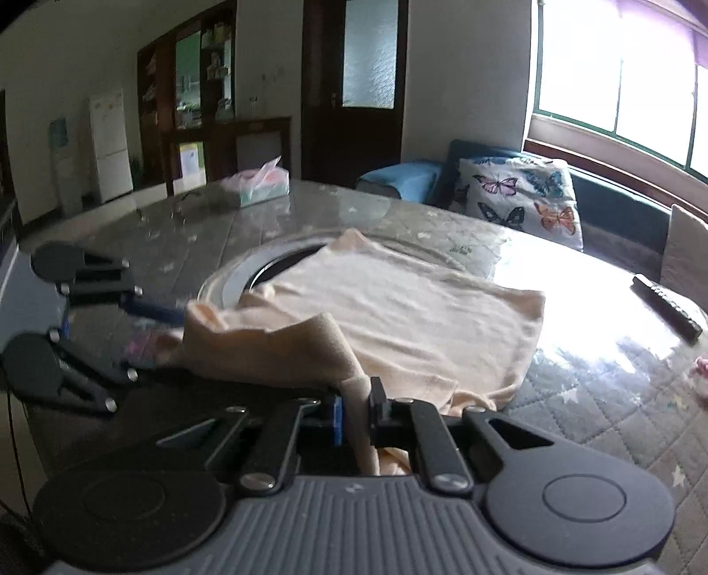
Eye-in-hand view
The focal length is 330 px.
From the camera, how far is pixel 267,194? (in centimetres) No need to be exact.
62cm
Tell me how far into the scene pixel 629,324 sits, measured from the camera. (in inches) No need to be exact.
13in
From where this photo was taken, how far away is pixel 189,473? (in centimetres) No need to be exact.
5cm
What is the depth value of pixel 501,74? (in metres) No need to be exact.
1.43m
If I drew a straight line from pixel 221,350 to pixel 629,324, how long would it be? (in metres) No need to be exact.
0.47m
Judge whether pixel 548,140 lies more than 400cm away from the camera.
nope
